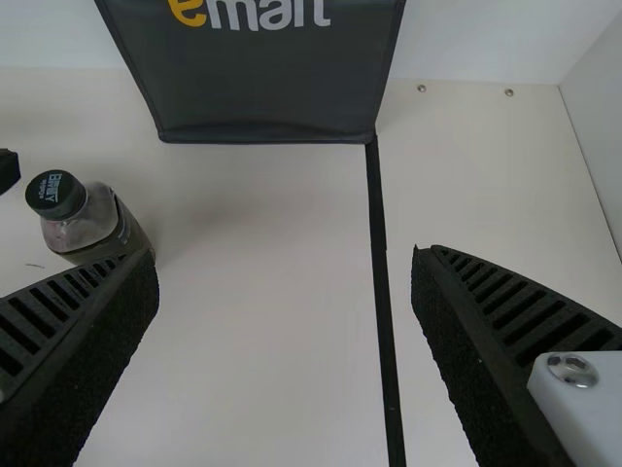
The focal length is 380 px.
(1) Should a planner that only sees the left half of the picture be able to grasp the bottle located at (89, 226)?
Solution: yes
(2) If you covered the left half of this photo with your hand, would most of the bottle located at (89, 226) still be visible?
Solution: no
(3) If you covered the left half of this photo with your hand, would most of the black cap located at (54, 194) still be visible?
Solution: no
